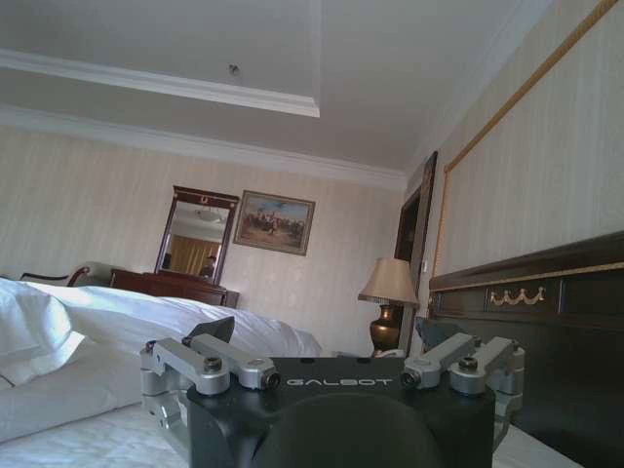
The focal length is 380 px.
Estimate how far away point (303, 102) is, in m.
3.273
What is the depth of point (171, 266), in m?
4.013
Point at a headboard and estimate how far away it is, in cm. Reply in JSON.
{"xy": [556, 299], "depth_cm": 107.1}
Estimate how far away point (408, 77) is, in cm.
256.0
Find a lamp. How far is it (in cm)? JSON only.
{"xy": [388, 288], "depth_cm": 260.1}
